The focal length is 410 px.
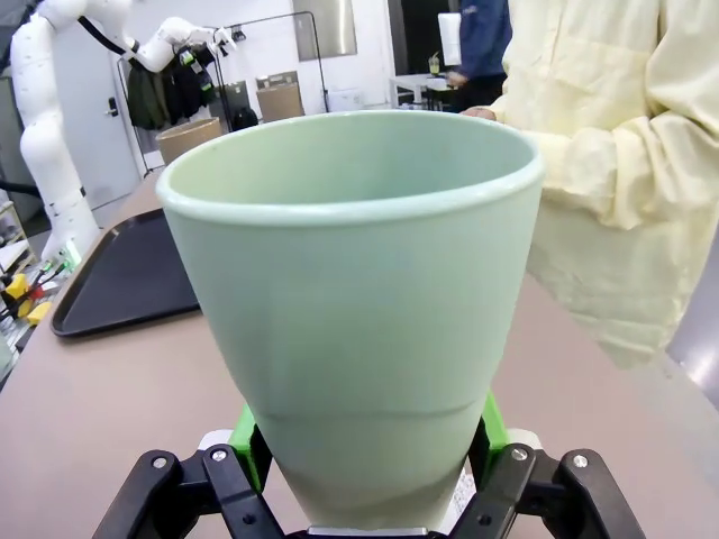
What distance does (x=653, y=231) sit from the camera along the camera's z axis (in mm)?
442

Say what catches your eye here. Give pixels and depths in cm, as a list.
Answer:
- mint cup [354, 304]: 6.0 cm

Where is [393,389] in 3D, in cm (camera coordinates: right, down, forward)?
(0.6, 1.9, 7.2)

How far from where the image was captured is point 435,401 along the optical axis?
7.8 centimetres

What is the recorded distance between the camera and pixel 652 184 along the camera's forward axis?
0.402 meters

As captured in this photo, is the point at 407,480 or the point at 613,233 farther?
the point at 613,233

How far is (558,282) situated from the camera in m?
0.568

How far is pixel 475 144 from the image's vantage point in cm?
9.4

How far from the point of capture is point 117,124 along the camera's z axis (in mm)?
3532

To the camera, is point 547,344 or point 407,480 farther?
point 547,344

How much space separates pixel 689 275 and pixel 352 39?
164.64 inches

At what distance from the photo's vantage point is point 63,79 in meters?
3.088

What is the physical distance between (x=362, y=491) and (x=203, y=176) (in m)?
0.089

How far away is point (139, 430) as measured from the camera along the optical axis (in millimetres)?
275

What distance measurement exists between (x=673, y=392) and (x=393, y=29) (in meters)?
4.244

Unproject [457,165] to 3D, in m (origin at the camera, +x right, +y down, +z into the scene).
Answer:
(0.025, -0.030, 0.101)

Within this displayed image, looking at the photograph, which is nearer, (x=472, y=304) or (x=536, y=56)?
(x=472, y=304)

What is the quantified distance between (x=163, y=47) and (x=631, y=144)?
1.146m
